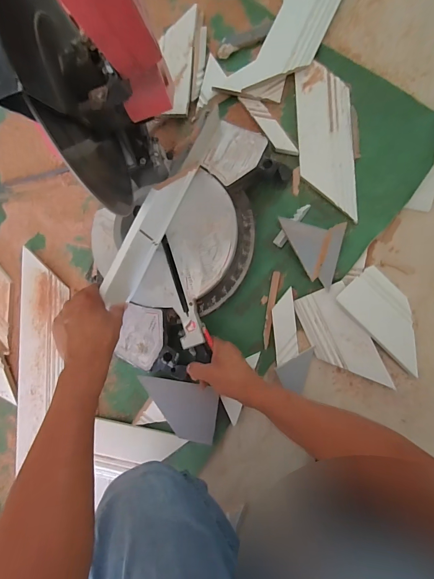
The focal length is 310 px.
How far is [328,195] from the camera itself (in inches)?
22.89

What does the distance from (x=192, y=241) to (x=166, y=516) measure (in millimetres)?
387

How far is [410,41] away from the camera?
60.0 centimetres

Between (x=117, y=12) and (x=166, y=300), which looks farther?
(x=166, y=300)

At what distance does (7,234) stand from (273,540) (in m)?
0.80

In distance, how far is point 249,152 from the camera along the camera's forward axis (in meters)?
0.54

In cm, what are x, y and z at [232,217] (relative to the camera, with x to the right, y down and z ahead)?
(2.7, -12.3, 52.9)

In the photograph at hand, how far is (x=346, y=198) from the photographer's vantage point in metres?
0.57

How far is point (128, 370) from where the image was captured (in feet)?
2.00

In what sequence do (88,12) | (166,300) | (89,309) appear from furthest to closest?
(166,300) → (89,309) → (88,12)

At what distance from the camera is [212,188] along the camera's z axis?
540 millimetres

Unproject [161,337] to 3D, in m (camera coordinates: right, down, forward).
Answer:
(-0.095, 0.081, 0.527)

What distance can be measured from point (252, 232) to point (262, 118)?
242 mm

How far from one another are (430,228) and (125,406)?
25.88 inches

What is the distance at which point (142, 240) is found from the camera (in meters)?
0.47

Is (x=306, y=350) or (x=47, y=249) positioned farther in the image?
(x=47, y=249)

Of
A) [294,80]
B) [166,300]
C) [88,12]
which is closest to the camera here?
[88,12]

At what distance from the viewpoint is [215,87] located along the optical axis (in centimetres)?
61.3

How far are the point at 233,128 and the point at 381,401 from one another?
1.779ft

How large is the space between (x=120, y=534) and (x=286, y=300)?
1.339 ft

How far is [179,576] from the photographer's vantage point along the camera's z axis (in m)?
0.33

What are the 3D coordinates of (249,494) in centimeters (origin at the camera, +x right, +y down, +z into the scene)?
(5.8, 37.0, 56.0)
